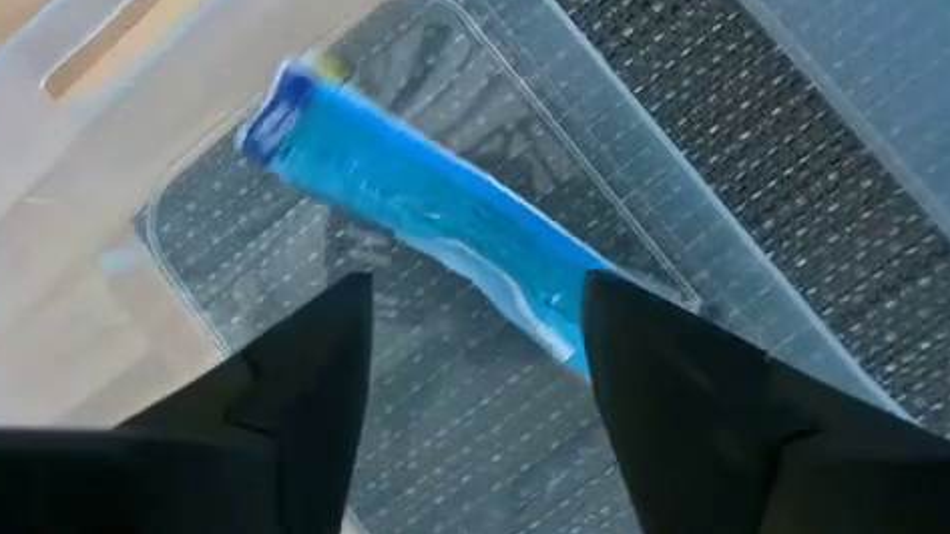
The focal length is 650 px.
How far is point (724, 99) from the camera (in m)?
0.188
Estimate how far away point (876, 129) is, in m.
0.183
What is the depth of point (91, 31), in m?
0.210
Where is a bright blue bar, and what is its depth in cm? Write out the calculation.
Location: (412, 211)
Edge pixels: (416, 249), (471, 165)
Size in the image = sqrt((471 - 416)^2 + (249 - 165)^2) = 100 px
Physical size: about 2.8 cm
Depth = focal length * physical size / size in the image = 650 * 2.8 / 100 = 18.2 cm
